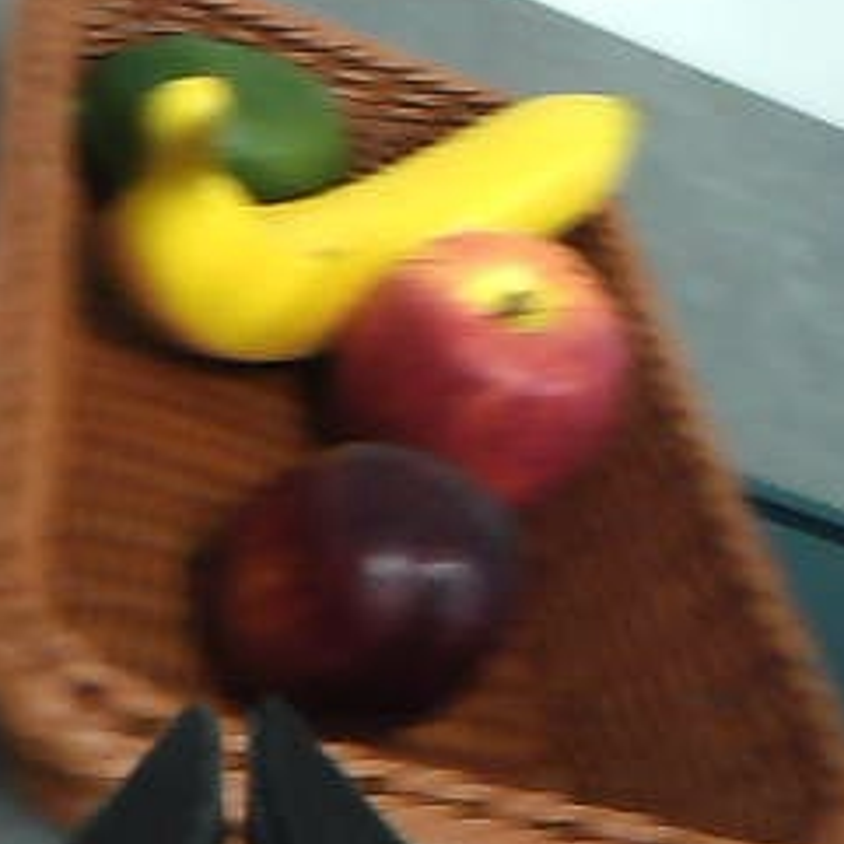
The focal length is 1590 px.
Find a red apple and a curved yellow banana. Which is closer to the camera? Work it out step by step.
Red apple: pixel (481, 351), depth ≈ 37.2 cm
Curved yellow banana: pixel (330, 232), depth ≈ 41.6 cm
Compare the depths: 37.2 < 41.6
Closer: red apple
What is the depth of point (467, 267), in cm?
39.0
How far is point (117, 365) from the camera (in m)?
0.408
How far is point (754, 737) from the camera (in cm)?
34.1
